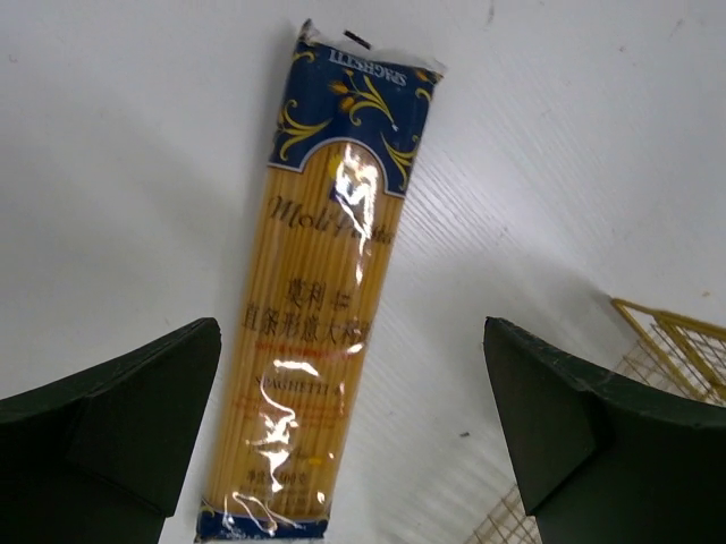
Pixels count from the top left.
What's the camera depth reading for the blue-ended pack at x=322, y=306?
About 0.229 m
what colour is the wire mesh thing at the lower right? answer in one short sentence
it's gold.
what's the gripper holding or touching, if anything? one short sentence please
it isn't holding or touching anything.
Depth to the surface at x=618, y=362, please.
About 0.320 m
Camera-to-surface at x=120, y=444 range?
About 0.092 m
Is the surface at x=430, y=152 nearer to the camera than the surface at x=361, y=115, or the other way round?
The surface at x=361, y=115
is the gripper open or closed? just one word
open
